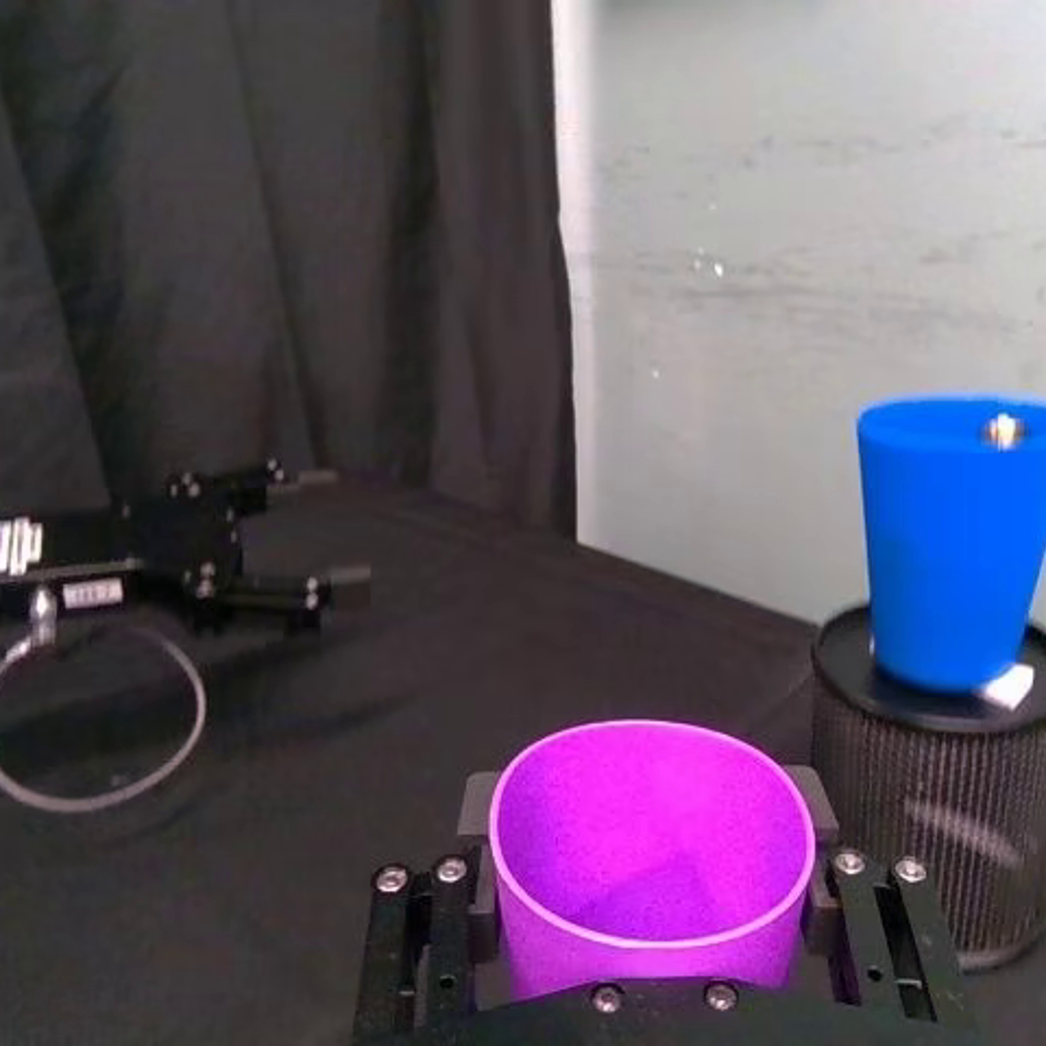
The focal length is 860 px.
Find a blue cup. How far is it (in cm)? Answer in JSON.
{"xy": [964, 473], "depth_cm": 23.4}
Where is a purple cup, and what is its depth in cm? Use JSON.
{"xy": [654, 848], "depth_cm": 16.7}
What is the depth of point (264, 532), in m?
0.721
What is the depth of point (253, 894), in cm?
33.2
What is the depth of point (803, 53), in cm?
73.1
